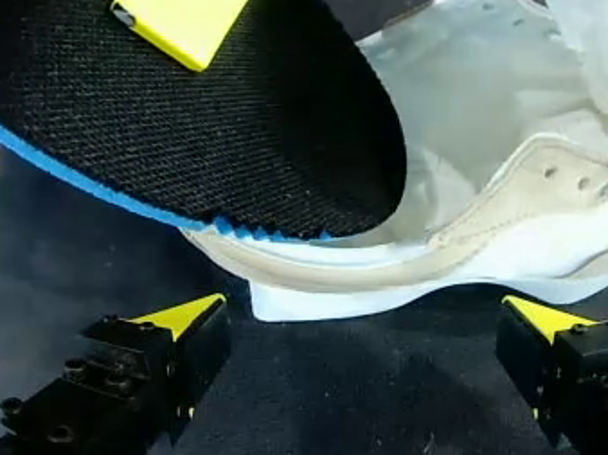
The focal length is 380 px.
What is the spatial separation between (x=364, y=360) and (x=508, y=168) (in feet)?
0.41

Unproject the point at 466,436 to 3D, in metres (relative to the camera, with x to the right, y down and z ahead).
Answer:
(0.075, 0.108, 0.157)

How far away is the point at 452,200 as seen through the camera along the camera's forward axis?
0.565ft

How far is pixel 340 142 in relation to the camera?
0.09 m

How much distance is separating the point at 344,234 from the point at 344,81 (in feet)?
0.13

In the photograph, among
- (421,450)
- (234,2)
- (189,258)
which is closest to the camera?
(234,2)

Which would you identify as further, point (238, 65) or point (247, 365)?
point (247, 365)

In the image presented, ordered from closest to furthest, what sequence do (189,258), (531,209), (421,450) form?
(531,209)
(421,450)
(189,258)

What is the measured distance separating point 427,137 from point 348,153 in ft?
0.29

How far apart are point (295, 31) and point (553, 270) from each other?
5.50 inches

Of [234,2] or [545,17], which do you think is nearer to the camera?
[234,2]

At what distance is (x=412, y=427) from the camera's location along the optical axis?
0.16 m

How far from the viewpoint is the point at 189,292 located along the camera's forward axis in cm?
20.5

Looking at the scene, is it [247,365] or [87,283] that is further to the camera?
[87,283]

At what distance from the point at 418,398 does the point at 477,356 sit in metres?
0.04

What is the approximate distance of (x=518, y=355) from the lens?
90 millimetres

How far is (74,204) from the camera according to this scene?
238 mm

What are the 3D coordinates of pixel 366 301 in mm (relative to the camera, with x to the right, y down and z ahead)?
(28, 35, 173)

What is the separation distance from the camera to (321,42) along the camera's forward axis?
89 millimetres

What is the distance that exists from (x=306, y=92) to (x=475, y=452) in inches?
7.20

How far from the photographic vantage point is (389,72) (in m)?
0.13

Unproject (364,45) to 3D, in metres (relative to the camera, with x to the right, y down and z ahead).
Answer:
(0.020, -0.064, 0.122)

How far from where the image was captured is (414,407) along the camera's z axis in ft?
0.55
